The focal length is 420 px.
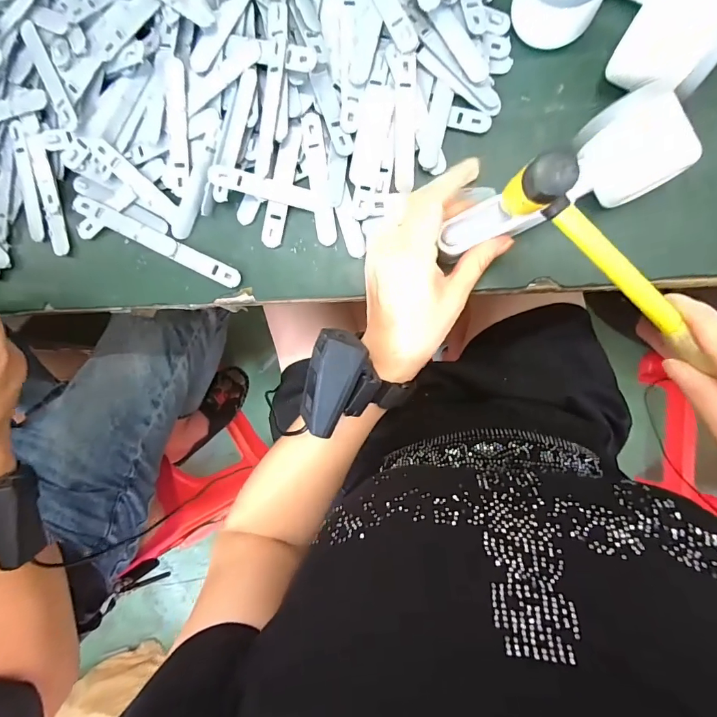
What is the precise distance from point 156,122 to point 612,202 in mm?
341

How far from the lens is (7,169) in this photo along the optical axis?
35.9 cm

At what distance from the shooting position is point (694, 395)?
0.24 metres

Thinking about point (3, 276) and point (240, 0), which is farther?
point (3, 276)

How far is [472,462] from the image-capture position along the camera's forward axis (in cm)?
31.0

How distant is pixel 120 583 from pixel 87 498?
18.0 centimetres

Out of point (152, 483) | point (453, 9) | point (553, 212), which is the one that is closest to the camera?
point (553, 212)

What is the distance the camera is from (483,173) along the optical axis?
1.056ft

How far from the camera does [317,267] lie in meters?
0.33

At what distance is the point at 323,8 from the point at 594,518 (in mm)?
379

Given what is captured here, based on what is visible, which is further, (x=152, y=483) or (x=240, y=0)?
(x=152, y=483)

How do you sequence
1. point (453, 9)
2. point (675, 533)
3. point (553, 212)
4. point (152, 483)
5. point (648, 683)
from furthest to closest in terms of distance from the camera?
point (152, 483) → point (453, 9) → point (553, 212) → point (675, 533) → point (648, 683)

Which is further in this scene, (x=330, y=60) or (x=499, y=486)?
(x=330, y=60)

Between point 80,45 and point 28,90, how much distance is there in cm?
6.2

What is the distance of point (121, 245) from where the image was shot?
0.35 m

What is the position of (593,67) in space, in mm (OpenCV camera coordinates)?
(172, -213, 303)

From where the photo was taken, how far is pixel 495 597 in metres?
0.18

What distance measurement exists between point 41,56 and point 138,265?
0.18 m

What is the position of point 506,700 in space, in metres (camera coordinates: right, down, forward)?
(0.056, 0.129, 0.156)

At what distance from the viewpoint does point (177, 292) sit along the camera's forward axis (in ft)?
1.13

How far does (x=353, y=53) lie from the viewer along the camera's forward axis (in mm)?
307

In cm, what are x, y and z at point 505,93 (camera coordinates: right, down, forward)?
(11.1, -19.9, 31.2)

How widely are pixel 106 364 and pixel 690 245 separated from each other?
2.016 feet
